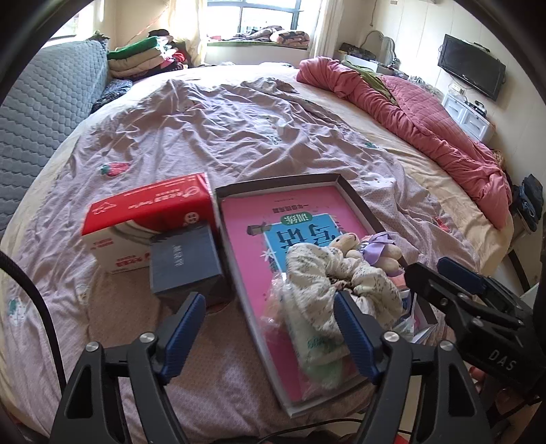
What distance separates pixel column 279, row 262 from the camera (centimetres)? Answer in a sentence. It's about 26.7 cm away.
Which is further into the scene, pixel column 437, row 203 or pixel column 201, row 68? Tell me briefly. Pixel column 201, row 68, I'd say.
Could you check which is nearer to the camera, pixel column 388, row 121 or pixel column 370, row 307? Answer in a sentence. Pixel column 370, row 307 is closer.
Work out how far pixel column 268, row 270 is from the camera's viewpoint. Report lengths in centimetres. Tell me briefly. 25.9 cm, roughly.
